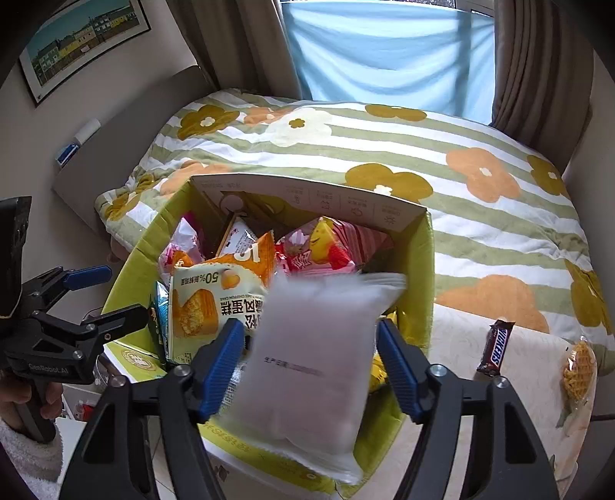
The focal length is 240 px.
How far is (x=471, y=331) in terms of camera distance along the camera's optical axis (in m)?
0.22

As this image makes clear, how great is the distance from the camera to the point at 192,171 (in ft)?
2.25

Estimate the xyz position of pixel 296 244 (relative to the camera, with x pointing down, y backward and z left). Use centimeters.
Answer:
(-1.5, -19.8, 0.8)

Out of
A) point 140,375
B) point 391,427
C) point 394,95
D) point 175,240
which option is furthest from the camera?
point 394,95

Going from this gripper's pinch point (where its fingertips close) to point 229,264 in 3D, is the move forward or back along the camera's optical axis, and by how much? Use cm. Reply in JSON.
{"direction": "forward", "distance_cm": 4.5}

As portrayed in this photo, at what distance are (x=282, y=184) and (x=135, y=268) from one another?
20.6cm

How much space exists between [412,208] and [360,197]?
4.8 cm

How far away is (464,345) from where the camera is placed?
0.713 ft

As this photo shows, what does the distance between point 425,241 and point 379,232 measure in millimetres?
51

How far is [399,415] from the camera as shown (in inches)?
4.33

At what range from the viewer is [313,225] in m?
0.20

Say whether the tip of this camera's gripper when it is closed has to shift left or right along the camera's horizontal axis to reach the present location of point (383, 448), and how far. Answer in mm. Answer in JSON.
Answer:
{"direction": "right", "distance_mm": 44}

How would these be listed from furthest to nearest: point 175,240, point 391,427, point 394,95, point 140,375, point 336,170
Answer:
point 394,95 → point 336,170 → point 175,240 → point 140,375 → point 391,427

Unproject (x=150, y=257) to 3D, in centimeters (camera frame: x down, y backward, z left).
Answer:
(-0.6, -25.2, 19.8)

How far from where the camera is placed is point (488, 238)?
46.5 centimetres

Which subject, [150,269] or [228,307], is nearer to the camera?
[228,307]

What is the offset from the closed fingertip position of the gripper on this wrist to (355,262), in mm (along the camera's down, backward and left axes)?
(-37, -78, -42)

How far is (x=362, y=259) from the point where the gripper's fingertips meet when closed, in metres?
0.10

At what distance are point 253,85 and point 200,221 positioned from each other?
1.22m

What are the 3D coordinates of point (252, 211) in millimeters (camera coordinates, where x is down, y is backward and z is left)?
(-63, -284, 68)

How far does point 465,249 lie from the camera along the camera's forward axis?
1.508ft

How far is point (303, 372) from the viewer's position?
86 millimetres

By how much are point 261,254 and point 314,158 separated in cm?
60.5

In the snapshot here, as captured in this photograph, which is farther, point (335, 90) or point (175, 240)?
point (335, 90)

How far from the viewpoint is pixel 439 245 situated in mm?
481

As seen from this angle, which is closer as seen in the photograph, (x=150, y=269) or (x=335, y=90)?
(x=150, y=269)

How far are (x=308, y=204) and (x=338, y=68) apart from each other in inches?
46.43
